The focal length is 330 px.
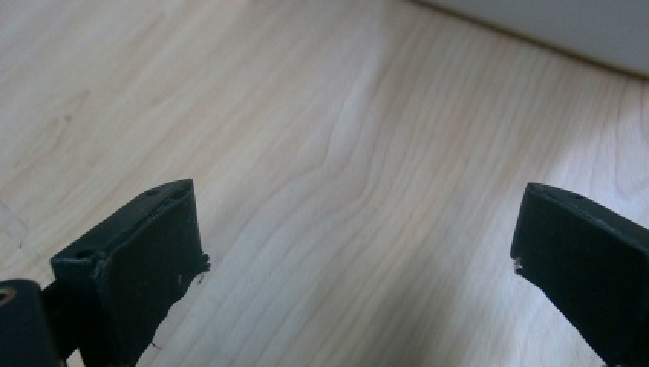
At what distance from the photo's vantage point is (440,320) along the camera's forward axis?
12.9cm

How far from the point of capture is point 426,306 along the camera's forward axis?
0.432ft

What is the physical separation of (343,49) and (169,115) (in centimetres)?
10.9

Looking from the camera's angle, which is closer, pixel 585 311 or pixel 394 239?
pixel 585 311

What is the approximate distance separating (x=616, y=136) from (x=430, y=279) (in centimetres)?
10.4

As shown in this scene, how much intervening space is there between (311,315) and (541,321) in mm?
88

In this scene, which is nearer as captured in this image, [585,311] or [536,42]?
[585,311]

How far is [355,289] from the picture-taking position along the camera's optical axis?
139 millimetres

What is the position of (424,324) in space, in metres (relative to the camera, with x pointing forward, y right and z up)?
(0.129, 0.039, -0.055)

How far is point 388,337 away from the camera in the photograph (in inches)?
5.11

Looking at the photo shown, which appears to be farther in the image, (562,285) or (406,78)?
(406,78)

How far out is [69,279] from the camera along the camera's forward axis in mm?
57

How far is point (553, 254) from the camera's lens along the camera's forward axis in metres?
0.080

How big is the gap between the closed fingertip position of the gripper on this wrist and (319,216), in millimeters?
43

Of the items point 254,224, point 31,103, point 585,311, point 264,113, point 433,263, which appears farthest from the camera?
point 31,103

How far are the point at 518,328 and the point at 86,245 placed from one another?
0.455ft

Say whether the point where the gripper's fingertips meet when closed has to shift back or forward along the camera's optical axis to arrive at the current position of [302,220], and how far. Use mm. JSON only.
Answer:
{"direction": "forward", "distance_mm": 41}

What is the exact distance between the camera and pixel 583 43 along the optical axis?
0.514ft

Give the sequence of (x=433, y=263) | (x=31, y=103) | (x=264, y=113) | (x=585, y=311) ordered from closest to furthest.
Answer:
1. (x=585, y=311)
2. (x=433, y=263)
3. (x=264, y=113)
4. (x=31, y=103)

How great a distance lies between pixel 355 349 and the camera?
0.130 m

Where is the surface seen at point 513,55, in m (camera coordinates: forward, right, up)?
(0.170, 0.097, 0.066)

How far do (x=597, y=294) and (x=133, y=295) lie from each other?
9.6cm

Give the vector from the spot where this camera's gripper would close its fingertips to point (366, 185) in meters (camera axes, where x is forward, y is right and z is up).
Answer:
(0.043, 0.010, 0.007)

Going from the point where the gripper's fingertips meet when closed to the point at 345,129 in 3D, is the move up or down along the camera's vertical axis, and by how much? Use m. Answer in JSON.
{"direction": "up", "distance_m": 0.035}

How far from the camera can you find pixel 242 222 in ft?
0.524

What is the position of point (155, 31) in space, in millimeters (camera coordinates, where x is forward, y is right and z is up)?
(225, -115, 104)

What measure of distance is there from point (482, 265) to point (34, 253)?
0.729 ft
